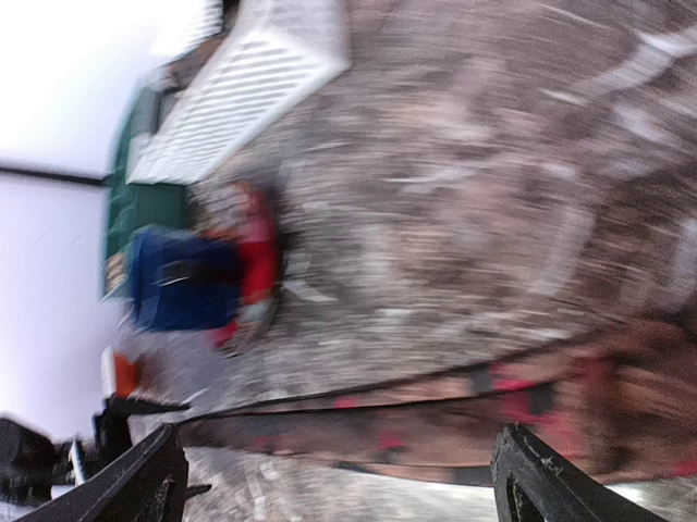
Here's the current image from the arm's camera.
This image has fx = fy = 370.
Give the depth of the point at [166, 343] relative to the camera.
[A] 93cm [B] 43cm
[B] 43cm
Find the distance between the point at [633, 408] and the camera.
[A] 7cm [B] 10cm
[B] 10cm
What distance is there between the point at [375, 148] and the point at [166, 343]?
[A] 53cm [B] 37cm [C] 77cm
[B] 37cm
The point at [364, 320] is less than 9cm from camera, true?
[A] No [B] Yes
[A] No
the depth at the point at [375, 148]?
[A] 12cm [B] 20cm
[B] 20cm
When you look at this picture and think about how far things are from the camera, which would you say is nearer, the point at [600, 325] or the point at [34, 102]?
[A] the point at [34, 102] [B] the point at [600, 325]
[B] the point at [600, 325]
